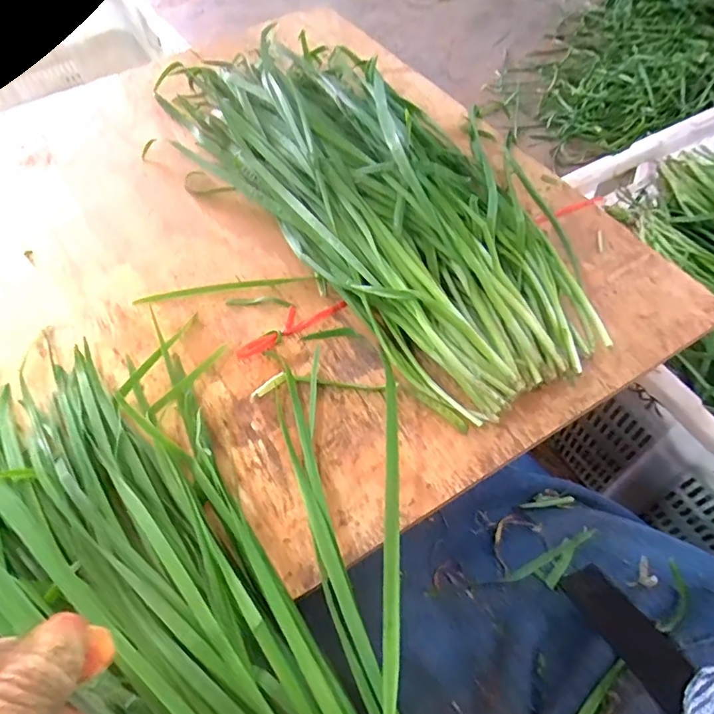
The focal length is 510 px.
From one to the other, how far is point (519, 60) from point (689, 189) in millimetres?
1121

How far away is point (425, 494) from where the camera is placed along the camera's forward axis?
304mm

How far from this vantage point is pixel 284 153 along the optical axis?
427 millimetres

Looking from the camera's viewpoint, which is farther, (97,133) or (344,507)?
(97,133)

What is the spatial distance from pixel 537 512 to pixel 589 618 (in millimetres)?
99

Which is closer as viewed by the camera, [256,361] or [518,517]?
[256,361]

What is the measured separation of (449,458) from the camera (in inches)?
12.43

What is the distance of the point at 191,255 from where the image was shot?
42.1 centimetres

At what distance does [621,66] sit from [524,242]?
4.684ft

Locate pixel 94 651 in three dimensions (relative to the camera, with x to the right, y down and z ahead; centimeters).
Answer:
(-9.5, 10.6, 18.2)

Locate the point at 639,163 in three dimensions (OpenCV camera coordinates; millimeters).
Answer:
(409, -279, 730)

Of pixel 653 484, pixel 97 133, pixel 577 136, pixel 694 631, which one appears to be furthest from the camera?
pixel 577 136

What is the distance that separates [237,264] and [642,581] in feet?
1.315

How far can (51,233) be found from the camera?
0.446 meters

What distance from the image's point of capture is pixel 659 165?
2.265 feet

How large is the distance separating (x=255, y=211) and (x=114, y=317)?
14.9cm

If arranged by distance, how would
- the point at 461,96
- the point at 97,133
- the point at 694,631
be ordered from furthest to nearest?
the point at 461,96, the point at 97,133, the point at 694,631

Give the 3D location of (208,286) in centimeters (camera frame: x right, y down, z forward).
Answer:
(-11.8, -5.6, 40.3)

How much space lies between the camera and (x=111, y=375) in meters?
0.360

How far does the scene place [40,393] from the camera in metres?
0.353

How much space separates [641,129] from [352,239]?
47.14 inches

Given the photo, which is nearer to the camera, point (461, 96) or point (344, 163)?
point (344, 163)

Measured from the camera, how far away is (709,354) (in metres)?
0.558
